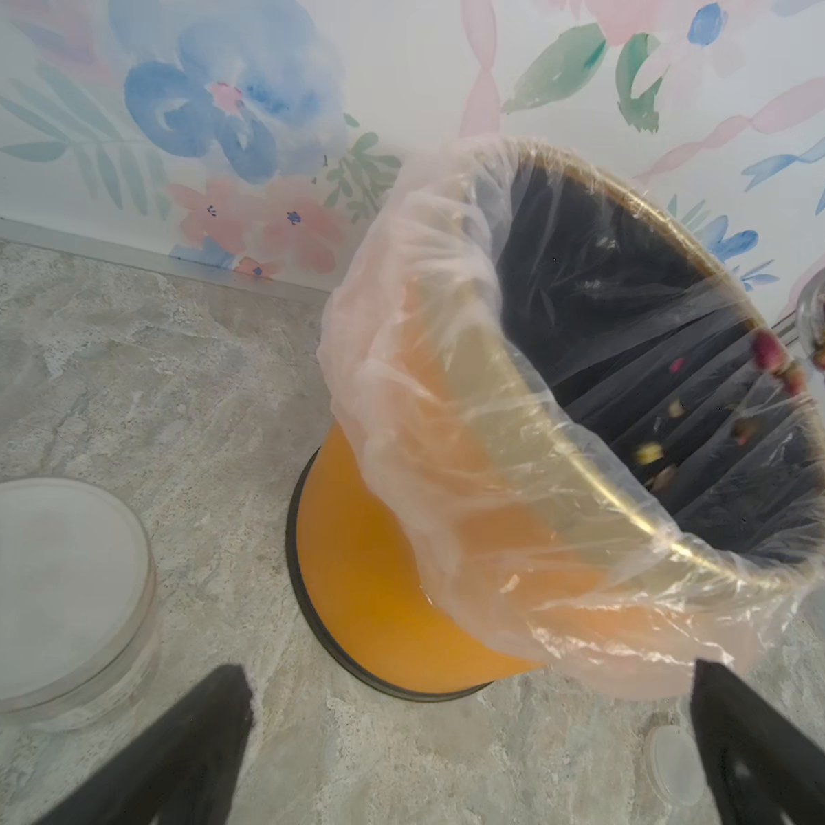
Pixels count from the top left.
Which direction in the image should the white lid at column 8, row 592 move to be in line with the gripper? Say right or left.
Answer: right
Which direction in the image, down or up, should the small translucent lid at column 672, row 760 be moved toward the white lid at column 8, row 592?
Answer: up
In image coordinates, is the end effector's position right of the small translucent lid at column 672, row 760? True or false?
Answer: false
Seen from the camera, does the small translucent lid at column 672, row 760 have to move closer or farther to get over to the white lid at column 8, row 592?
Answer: closer
